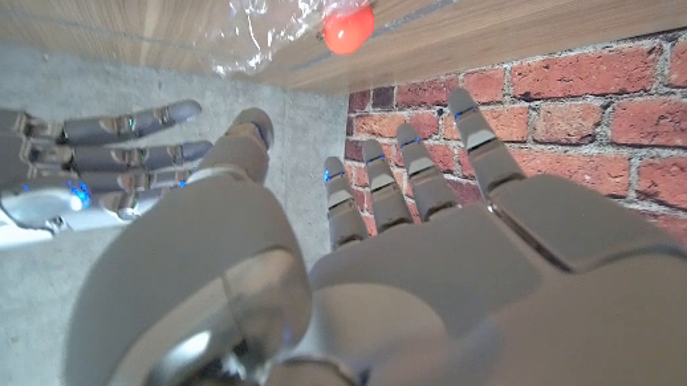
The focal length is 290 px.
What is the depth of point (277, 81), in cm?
78.5
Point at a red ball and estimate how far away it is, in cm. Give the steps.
Location: (349, 29)
Endpoints: (326, 38), (373, 26)
Size in the image = √((373 − 326)² + (38 − 26)²) = 49 px
Real size ≈ 5.2 cm
Depth = focal length × real size / size in the image = 290 × 5.2 / 49 = 30.8 cm
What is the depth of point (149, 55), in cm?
57.5
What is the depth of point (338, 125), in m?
0.957
